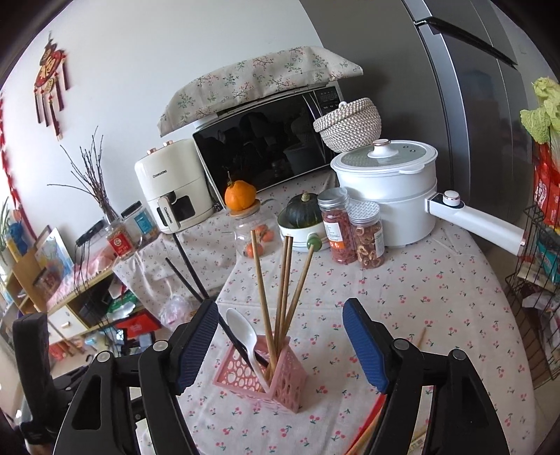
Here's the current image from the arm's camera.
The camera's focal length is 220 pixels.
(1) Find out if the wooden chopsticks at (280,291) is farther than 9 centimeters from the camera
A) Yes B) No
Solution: A
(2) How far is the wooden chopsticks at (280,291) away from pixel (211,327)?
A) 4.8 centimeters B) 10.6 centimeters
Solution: B
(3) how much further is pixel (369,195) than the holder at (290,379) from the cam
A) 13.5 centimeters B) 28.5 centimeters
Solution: A
